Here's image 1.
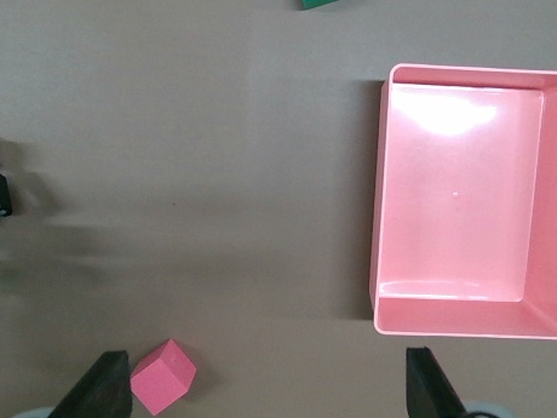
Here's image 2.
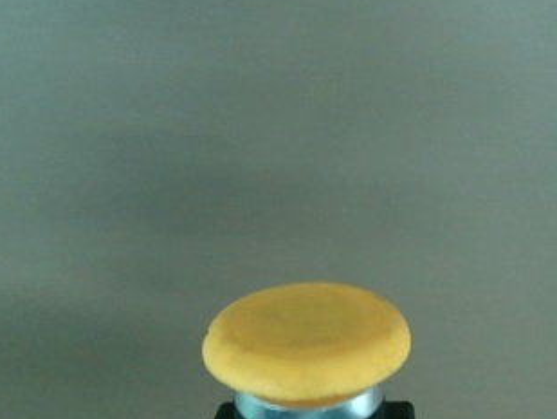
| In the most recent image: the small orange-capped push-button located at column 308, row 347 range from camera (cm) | 13.9 |
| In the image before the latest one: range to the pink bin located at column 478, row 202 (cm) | 63.7 |
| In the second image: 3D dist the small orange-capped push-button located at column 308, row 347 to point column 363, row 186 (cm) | 20.4 |
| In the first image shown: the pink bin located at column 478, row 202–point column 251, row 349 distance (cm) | 38.5 |
